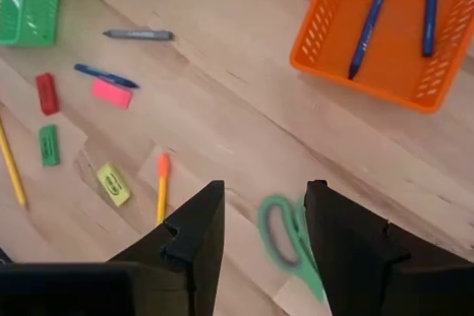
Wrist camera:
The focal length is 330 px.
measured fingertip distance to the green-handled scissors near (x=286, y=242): 21.9 cm
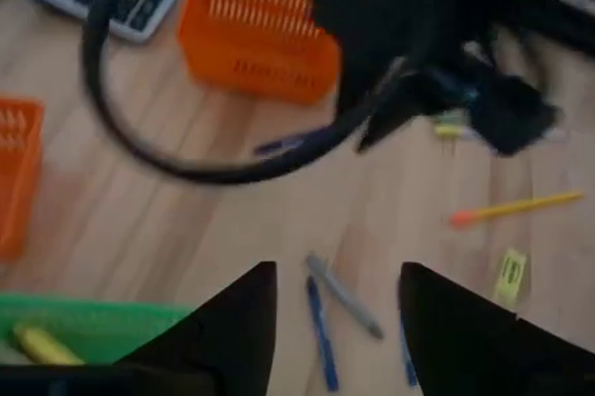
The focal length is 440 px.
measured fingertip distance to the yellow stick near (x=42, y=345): 24.6 cm
